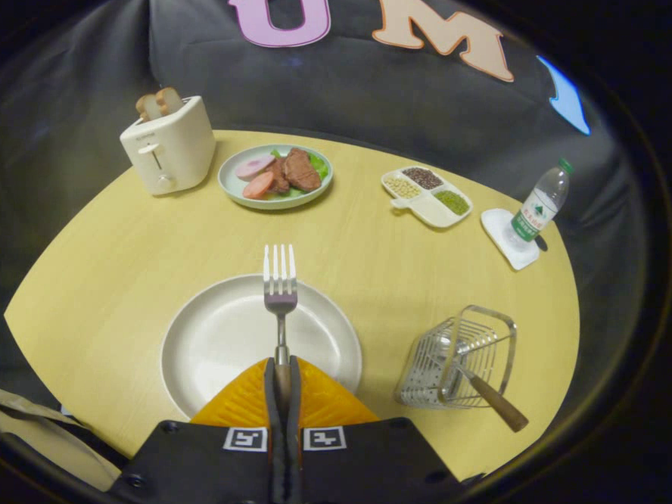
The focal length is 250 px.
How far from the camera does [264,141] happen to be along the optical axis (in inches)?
22.88

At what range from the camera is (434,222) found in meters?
0.403

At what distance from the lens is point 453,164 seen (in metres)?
0.606

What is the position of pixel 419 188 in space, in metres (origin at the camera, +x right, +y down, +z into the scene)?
(0.170, -0.142, 0.461)

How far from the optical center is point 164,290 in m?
0.276

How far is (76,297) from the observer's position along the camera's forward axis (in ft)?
0.768

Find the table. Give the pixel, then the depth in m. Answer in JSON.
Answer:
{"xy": [121, 269], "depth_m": 0.284}

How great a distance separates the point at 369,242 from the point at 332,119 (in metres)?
0.471

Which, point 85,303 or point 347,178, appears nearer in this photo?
point 85,303

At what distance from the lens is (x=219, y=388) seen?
0.204m

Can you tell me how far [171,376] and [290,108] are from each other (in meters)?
0.752

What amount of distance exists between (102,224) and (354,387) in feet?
1.832

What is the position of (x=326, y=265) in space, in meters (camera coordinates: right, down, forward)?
(-0.013, 0.021, 0.339)

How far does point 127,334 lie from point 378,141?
29.42 inches

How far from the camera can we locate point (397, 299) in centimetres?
31.5

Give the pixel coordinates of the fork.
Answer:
(280, 283)

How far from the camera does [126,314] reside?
0.789 feet

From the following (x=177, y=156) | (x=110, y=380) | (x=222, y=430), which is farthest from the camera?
(x=177, y=156)

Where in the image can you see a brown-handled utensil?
(495,406)

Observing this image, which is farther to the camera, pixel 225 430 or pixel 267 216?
pixel 267 216

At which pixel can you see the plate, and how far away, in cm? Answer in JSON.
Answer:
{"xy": [219, 337], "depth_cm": 24.1}
